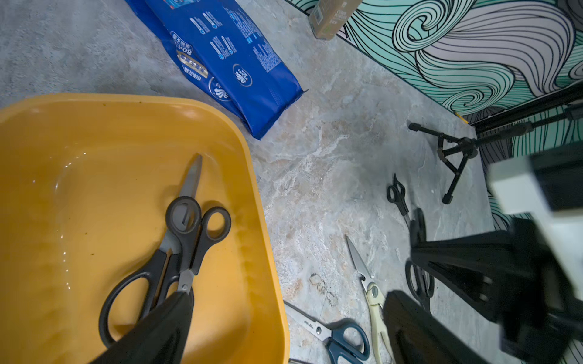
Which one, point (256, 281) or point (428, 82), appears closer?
point (256, 281)

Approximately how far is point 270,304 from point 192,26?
27.4 centimetres

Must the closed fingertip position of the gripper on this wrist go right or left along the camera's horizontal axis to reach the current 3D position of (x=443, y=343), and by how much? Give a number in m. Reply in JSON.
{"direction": "right", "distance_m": 0.048}

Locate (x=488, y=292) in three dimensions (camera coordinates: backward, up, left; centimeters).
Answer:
(-17.3, -8.5, -17.1)

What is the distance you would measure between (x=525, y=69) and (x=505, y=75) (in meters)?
0.034

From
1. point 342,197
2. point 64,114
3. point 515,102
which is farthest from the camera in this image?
point 515,102

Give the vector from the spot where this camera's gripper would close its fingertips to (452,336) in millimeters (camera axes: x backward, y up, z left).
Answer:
(28, 4, -55)

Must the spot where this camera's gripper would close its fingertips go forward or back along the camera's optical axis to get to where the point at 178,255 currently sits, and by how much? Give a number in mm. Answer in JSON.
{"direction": "forward", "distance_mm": 96}

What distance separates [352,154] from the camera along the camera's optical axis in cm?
35.8

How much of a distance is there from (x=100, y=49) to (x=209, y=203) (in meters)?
0.181

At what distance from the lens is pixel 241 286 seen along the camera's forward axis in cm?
22.1

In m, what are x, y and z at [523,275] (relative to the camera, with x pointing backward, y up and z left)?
(-0.157, -0.065, -0.183)

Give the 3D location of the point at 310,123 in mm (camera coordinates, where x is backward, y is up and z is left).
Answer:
(-324, 92, -36)

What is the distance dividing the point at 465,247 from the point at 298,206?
0.181m

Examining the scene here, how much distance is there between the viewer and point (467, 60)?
0.496m

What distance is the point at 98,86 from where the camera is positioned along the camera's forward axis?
19.9 centimetres

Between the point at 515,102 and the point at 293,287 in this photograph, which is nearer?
the point at 293,287

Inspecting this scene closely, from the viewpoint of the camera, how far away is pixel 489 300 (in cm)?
17.2

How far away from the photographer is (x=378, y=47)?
1.537 ft

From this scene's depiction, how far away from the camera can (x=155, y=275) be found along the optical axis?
0.584 feet

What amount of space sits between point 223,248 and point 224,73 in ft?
0.597

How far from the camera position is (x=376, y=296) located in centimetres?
31.4

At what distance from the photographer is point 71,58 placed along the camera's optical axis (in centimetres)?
19.3

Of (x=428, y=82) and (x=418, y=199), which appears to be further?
(x=428, y=82)

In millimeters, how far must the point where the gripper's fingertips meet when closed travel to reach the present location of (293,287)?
176

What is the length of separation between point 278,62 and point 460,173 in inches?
17.84

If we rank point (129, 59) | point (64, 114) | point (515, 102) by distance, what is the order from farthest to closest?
point (515, 102) → point (129, 59) → point (64, 114)
